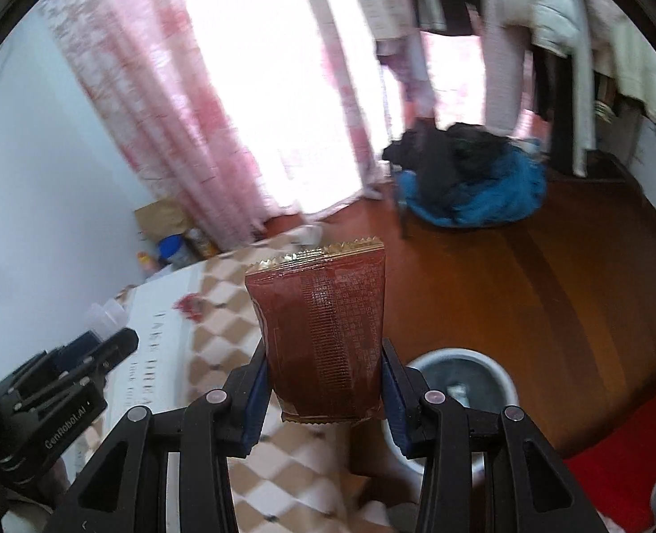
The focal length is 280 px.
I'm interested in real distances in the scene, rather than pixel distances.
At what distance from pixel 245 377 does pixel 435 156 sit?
932 mm

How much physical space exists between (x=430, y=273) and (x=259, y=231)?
0.747 meters

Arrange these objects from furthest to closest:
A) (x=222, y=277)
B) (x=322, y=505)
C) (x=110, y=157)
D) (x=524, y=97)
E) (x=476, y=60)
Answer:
(x=110, y=157) → (x=476, y=60) → (x=524, y=97) → (x=222, y=277) → (x=322, y=505)

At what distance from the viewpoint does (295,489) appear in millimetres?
261

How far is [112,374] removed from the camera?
44.2 centimetres

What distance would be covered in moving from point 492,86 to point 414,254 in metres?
0.650

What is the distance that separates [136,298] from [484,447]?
725 mm

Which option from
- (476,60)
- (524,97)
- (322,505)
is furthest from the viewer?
(476,60)

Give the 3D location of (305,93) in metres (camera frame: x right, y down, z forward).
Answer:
(-0.073, -0.585, 0.798)

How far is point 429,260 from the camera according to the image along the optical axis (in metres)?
0.932

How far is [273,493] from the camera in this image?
0.855 ft

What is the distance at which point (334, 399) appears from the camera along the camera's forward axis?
105 mm

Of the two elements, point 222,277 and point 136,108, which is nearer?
point 222,277

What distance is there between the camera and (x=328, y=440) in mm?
318

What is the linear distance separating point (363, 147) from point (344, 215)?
317mm

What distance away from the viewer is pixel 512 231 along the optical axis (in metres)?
0.899

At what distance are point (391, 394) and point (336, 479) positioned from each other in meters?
0.310

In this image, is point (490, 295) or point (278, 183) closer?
point (490, 295)

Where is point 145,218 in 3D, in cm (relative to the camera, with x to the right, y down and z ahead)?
(-87.6, -23.7, 110.6)

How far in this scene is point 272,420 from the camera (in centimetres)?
32.6

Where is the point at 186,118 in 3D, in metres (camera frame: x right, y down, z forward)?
(-0.480, -0.512, 0.757)

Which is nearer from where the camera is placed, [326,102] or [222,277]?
[222,277]

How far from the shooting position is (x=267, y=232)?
1247mm
